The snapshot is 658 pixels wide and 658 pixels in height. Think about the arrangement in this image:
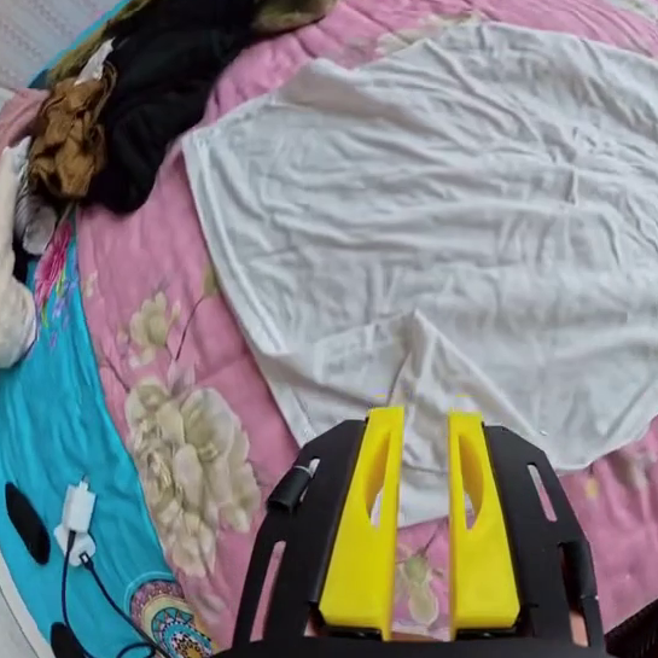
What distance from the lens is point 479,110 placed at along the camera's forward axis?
228 mm

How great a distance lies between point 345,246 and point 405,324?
0.218 feet

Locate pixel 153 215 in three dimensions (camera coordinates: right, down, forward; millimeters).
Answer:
(-161, -106, 294)

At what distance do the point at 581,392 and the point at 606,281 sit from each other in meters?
0.08

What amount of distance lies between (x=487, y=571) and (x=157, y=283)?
29.6 centimetres

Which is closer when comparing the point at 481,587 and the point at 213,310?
the point at 481,587

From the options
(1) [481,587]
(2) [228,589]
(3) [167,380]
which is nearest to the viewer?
(1) [481,587]

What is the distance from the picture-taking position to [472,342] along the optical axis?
7.40 inches

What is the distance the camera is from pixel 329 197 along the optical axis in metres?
0.24

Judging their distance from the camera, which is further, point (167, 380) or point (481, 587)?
point (167, 380)

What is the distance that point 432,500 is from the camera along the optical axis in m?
0.17

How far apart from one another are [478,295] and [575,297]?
6.3 centimetres

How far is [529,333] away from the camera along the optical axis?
0.18 meters

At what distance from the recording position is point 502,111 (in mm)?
224

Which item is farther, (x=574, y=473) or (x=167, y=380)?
(x=167, y=380)

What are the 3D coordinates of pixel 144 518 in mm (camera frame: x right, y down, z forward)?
(-167, 144, 244)

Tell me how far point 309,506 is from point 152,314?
244mm

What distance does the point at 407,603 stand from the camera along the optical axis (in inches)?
6.32

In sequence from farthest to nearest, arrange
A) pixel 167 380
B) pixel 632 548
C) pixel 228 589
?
pixel 167 380 > pixel 228 589 > pixel 632 548

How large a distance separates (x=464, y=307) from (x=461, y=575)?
16.5 cm

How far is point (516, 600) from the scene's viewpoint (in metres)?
0.04

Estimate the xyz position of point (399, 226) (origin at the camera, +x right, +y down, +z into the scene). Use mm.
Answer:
(43, -68, 220)

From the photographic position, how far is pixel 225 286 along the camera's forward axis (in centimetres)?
25.1
